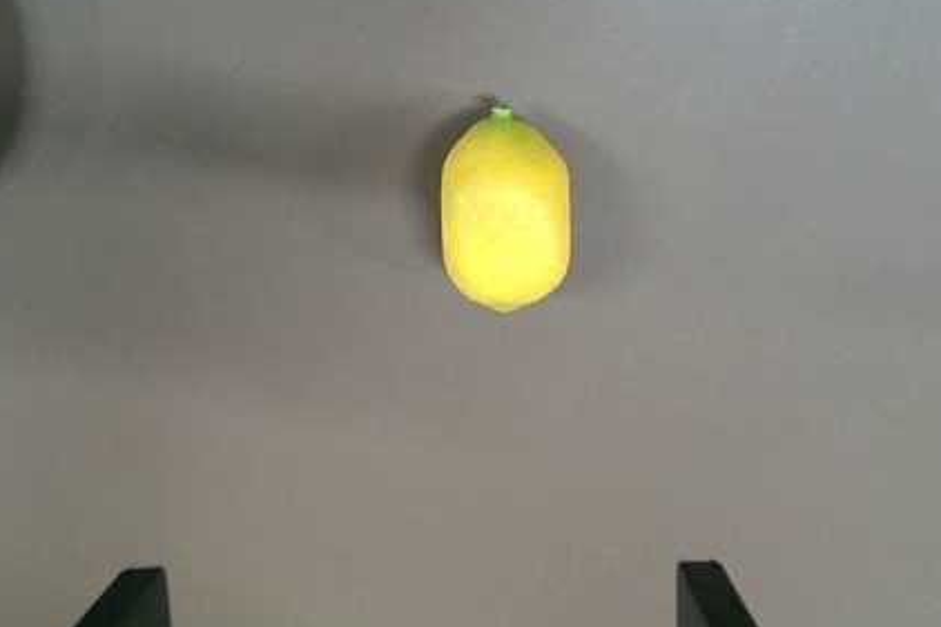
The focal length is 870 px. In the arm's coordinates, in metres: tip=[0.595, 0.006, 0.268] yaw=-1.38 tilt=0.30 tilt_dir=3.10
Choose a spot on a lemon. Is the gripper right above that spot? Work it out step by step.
Lemon: pixel (505, 177)
Where the gripper would land: (485, 202)
Error right in the image ~ 0.008 m
Error up in the image ~ 0.010 m
Image right, in the arm's axes = (cos(yaw), sin(yaw)) = (cos(-1.38), sin(-1.38)) = (0.190, -0.982)
Image up, in the arm's axes = (-sin(yaw), cos(yaw)) = (0.982, 0.190)
Move = error right * image right + error up * image up = 0.008 * (0.190, -0.982) + 0.010 * (0.982, 0.190) = (0.011, -0.006) m
New position = tip + move = (0.595, 0.006) + (0.011, -0.006) = (0.606, 0.000) m
Length of the move = sqrt(0.011**2 + (-0.006)**2) = 0.013 m
Lined up (within 0.02 m)? 0.013 < 0.02, so yes
